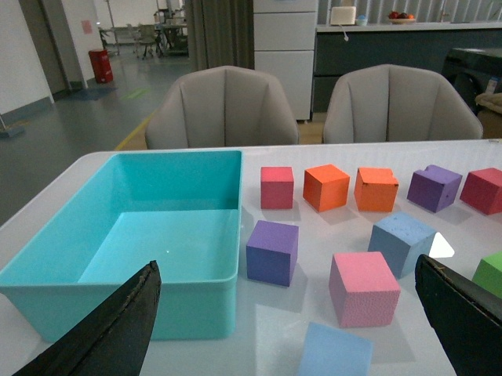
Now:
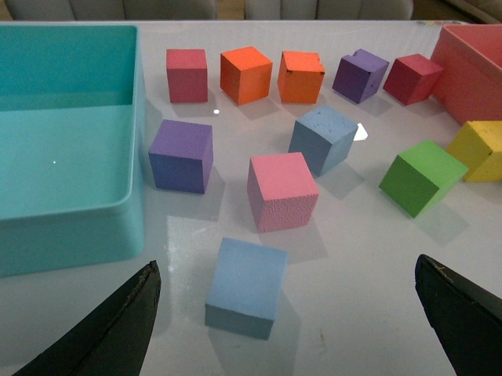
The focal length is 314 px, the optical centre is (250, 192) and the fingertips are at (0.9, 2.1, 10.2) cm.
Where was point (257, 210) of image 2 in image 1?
[340, 303]
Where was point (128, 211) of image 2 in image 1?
[229, 289]
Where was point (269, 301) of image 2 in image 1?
out of view
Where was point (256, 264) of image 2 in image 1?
[342, 349]
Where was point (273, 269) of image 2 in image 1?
[358, 356]
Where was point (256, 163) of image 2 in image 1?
[338, 259]
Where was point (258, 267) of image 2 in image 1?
[344, 352]
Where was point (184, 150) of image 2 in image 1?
[275, 245]
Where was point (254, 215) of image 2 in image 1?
[336, 310]
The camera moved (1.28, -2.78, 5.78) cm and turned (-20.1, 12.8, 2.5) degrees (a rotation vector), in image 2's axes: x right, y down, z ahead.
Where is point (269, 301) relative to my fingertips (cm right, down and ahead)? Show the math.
Match in image 1: out of view, so can't triangulate
Depth ≈ 24.1 cm
Right of the camera = (x - centre x) × depth / focal length = (269 - 250) × 24.1 / 314 = 1.5 cm
Down from the camera = (y - centre y) × depth / focal length = (301 - 192) × 24.1 / 314 = 8.4 cm
Offset = (right, down, depth) - fingertips = (1.5, 8.4, 24.1) - (0.9, 2.1, 10.2) = (0.6, 6.3, 13.9) cm
Between the fingers? no
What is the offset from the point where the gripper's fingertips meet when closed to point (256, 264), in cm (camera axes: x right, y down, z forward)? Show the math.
Match in image 1: (342, 349)
Lens distortion: small
Without the rotation = (342, 349) rotated by (20.1, -12.8, -2.5) degrees = (267, 222)
Shift in y = 222 - 264 = -42 px
Pixels from centre = 222 - 192 = 30 px
Depth = (focal length × move down - pixels from centre × move ahead) / shift = (314 × (-2.78) - 30 × 5.78) / (-42) = (-872.92 - 173.4) / (-42) = -1046.32 / (-42) = 24.9 cm
Right of the camera = (x - centre x) × depth / focal length = (256 - 250) × 24.9 / 314 = 0.5 cm
Down from the camera = (y - centre y) × depth / focal length = (264 - 192) × 24.9 / 314 = 5.7 cm
Offset = (right, down, depth) - fingertips = (0.5, 5.7, 24.9) - (0.9, 2.1, 10.2) = (-0.4, 3.6, 14.7) cm
Between the fingers? no
